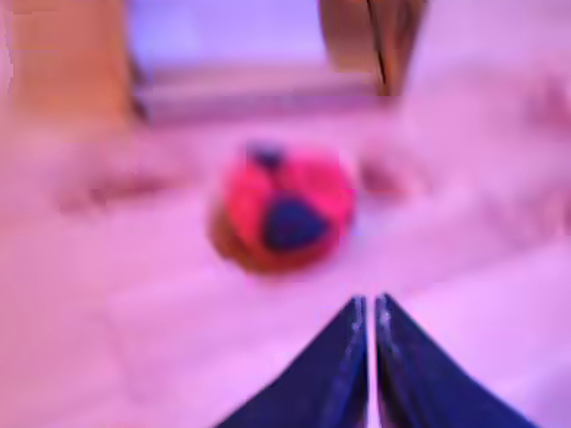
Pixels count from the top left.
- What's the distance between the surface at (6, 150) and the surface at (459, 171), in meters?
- Looks like 0.233 meters.
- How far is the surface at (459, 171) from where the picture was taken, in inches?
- I'd say 13.9 inches.
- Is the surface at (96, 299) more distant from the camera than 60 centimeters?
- No.
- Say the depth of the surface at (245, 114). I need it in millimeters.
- That's 368 millimeters.
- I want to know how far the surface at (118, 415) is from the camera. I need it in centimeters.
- It's 25.5 centimeters away.
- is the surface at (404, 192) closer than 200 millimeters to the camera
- No.
